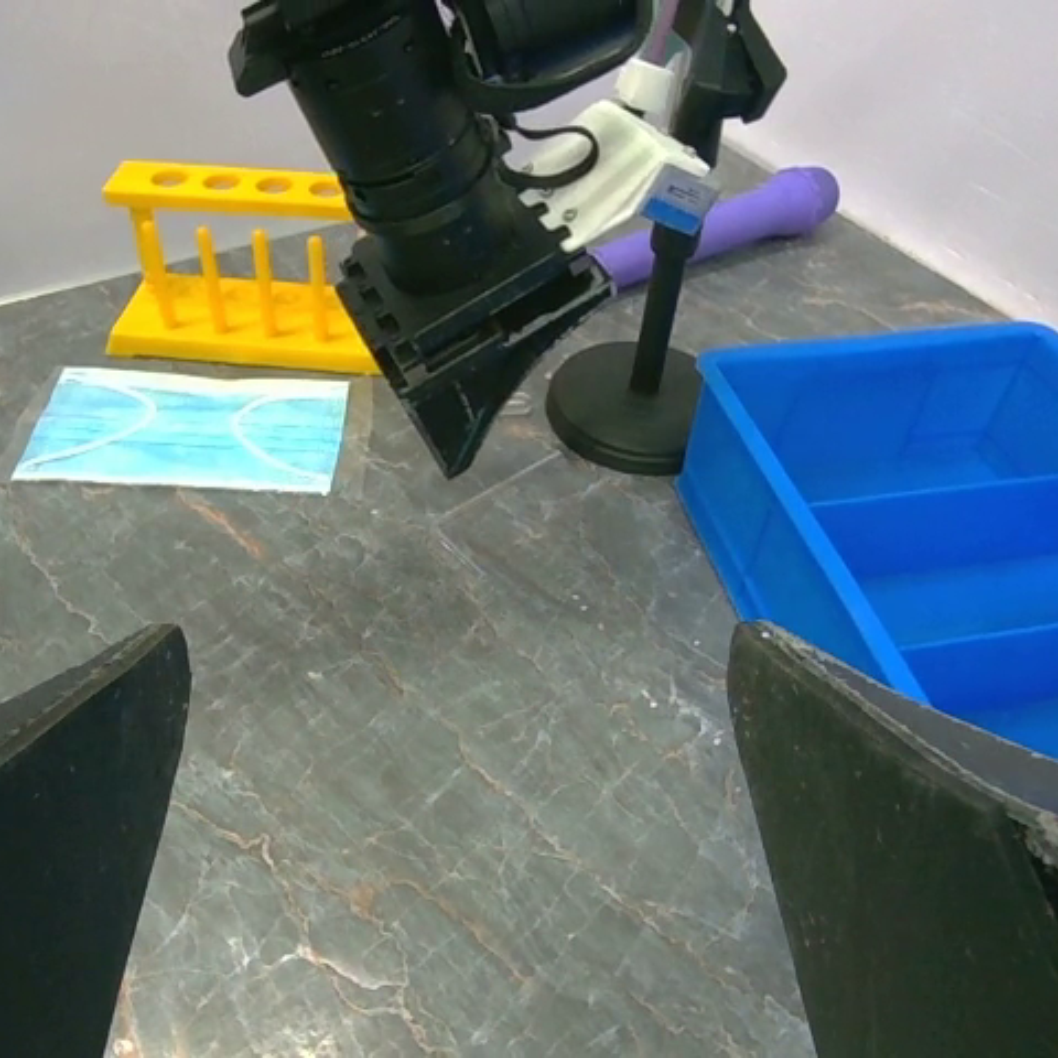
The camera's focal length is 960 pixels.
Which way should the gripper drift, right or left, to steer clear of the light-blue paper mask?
right
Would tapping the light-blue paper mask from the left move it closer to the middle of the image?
yes
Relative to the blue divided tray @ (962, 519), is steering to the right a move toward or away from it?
toward
